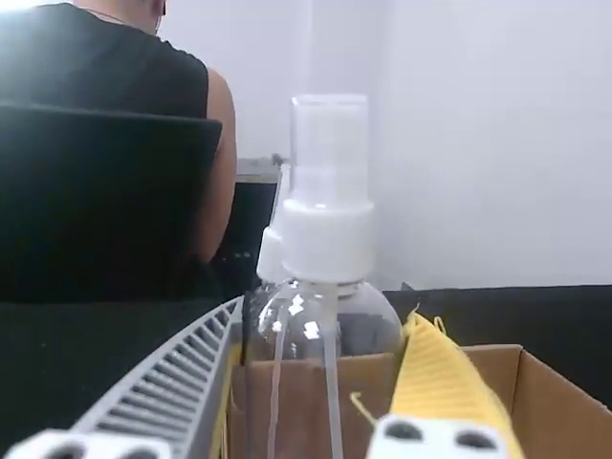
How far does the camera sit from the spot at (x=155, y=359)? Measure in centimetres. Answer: 9.5 cm.
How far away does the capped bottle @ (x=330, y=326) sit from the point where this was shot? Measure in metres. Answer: 0.105 m.
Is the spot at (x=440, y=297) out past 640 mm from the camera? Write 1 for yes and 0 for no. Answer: 0
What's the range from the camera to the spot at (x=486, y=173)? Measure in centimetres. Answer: 94.4 cm.
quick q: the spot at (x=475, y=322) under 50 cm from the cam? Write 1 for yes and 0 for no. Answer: 1
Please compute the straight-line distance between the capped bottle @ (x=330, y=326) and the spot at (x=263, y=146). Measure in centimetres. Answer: 148.4 cm.
